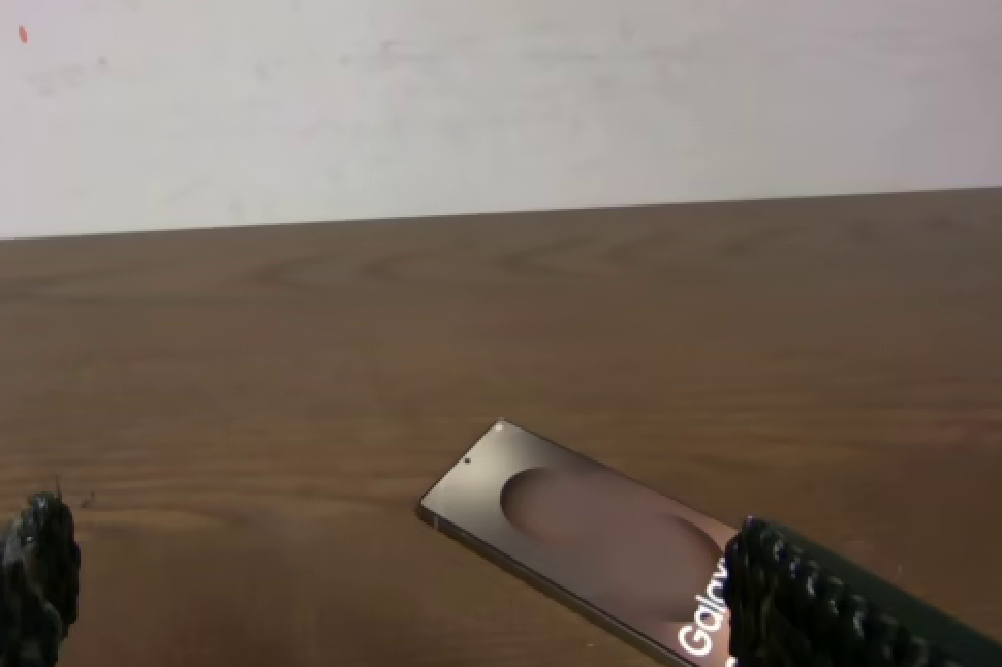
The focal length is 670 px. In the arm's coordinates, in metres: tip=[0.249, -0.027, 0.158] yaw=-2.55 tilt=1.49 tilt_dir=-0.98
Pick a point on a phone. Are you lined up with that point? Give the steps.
Phone: at (614, 548)
Going straight down, the gripper lands: below the image
Offset right in the image: about 0.087 m
Offset up in the image: about 0.135 m
Image right, in the arm's axes = (cos(yaw), sin(yaw)) = (cos(-2.55), sin(-2.55)) = (-0.830, -0.558)
Image up, in the arm's axes = (-sin(yaw), cos(yaw)) = (0.558, -0.830)
Move = offset right * image right + offset up * image up = 0.087 * (-0.830, -0.558) + 0.135 * (0.558, -0.830) = (0.003, -0.161) m
New position = tip + move = (0.249, -0.027) + (0.003, -0.161) = (0.252, -0.188) m
Length of the move = sqrt(0.003^2 + (-0.161)^2) = 0.161 m
Lined up (within 0.02 m)? 0.161 >= 0.02, so no
